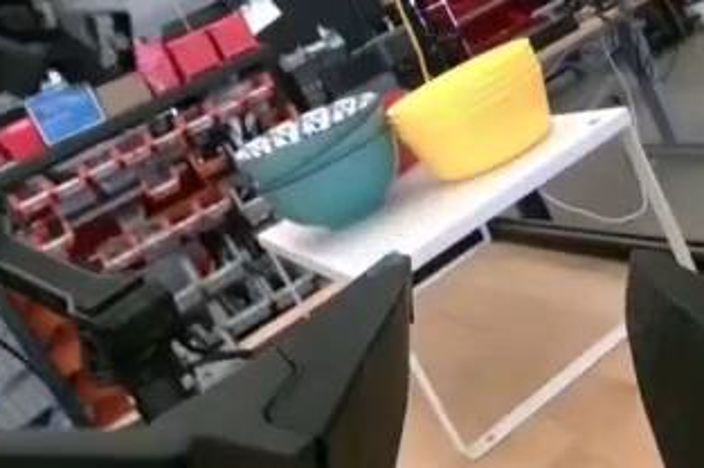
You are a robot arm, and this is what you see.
How wide is the yellow bowl near 471,120 where the fingers would close on it (cm)? Digits only.

7.2

Checking: how far is the yellow bowl near 471,120 from my camera right now (cm)? Digits only.

49.7

length the yellow bowl near 471,120 please
(in cm) Digits only.

10.5

